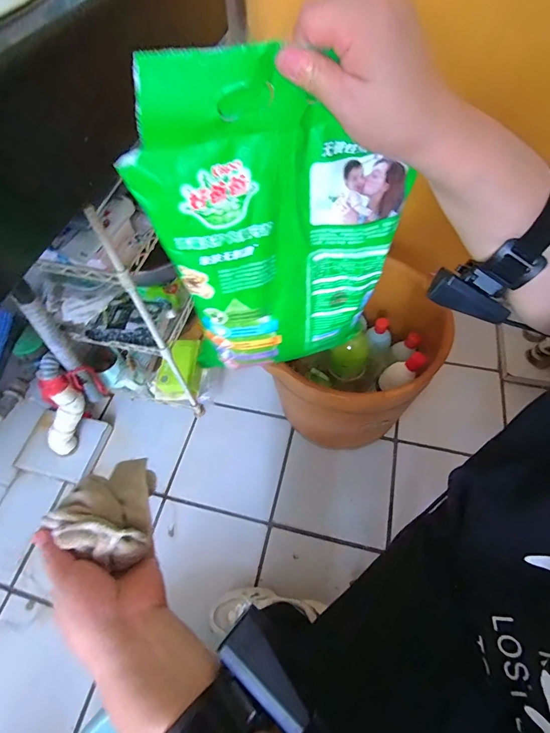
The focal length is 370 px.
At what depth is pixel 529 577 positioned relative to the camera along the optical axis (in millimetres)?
264

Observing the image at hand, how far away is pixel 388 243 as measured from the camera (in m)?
0.379

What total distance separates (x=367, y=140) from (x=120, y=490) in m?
0.349

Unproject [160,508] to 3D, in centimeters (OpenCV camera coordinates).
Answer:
(-26.5, 33.0, 85.4)

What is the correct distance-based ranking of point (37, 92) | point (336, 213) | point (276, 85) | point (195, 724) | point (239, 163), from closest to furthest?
point (195, 724)
point (276, 85)
point (239, 163)
point (336, 213)
point (37, 92)

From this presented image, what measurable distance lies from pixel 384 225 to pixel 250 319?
0.169 meters

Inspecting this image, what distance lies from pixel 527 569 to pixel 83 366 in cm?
80.7

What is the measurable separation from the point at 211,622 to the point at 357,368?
1.922 feet

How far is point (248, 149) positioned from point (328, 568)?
2.514 feet

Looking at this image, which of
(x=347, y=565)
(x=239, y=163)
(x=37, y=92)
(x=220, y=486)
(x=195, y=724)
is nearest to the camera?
(x=195, y=724)

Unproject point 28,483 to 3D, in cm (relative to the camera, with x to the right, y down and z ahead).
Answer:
(-65.3, 31.0, 97.5)

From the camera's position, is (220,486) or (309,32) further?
(220,486)

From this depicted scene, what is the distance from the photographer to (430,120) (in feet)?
0.773

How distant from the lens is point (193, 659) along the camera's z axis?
0.243 metres

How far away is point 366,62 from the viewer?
0.720ft

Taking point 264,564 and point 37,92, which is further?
point 264,564

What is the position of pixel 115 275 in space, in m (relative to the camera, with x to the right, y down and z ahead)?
(-0.236, -0.135, 0.544)

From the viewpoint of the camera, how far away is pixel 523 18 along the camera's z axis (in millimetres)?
847

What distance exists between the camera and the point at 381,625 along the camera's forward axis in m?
0.385

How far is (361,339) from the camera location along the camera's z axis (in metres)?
0.793

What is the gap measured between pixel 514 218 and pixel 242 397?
29.82 inches

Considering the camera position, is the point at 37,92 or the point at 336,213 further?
the point at 37,92

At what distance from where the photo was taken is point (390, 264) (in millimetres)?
741
